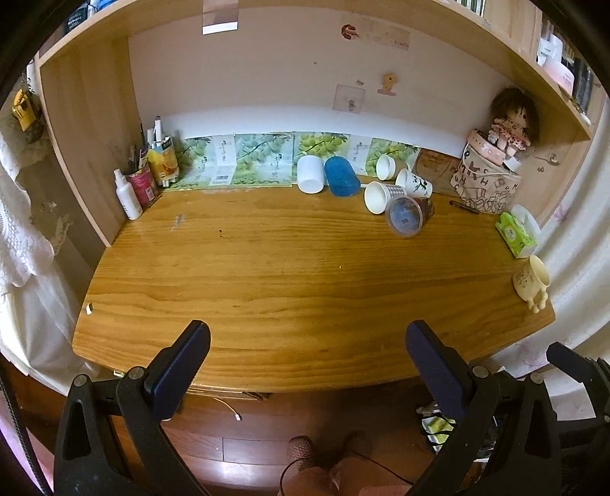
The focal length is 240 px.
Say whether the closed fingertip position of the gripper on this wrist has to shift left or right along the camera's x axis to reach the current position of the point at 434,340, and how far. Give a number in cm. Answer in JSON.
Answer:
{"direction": "right", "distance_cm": 5.4}

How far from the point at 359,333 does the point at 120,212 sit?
0.574m

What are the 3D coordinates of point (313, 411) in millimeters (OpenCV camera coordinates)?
(33, 664, 838)

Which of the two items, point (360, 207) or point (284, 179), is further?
point (284, 179)

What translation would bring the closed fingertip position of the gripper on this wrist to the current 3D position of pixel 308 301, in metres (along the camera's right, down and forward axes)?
(0.004, 0.039, 0.234)

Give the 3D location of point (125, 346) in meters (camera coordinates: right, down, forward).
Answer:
(-0.294, 0.148, 0.277)

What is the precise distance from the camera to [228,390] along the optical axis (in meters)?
0.271

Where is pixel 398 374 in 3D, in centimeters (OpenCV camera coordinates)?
(13.6, 17.5, 29.6)

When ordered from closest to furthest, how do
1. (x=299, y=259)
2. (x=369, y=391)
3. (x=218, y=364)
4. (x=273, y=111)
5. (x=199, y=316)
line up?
1. (x=218, y=364)
2. (x=199, y=316)
3. (x=299, y=259)
4. (x=273, y=111)
5. (x=369, y=391)

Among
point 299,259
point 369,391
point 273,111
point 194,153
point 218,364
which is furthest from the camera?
point 369,391

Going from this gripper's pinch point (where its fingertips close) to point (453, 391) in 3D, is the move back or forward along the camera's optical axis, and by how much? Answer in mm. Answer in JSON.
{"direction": "back", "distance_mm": 71}

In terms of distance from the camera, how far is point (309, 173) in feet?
1.661

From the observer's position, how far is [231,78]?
16.15 inches

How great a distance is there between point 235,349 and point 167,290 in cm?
16.3

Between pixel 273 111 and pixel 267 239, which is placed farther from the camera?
pixel 273 111

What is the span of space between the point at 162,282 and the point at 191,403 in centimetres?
78.3

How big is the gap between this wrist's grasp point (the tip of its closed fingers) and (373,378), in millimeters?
235

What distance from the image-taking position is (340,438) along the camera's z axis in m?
0.764

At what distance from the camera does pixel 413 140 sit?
557mm

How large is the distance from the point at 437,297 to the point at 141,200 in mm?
686

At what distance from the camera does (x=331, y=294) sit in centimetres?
37.6

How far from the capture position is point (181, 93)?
1.356ft

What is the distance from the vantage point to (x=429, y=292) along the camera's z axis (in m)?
0.389

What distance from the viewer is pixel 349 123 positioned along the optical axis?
0.525 metres

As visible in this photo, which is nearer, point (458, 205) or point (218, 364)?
point (218, 364)

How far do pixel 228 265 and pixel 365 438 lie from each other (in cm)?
94.2

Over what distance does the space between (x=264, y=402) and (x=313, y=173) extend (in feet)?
2.936
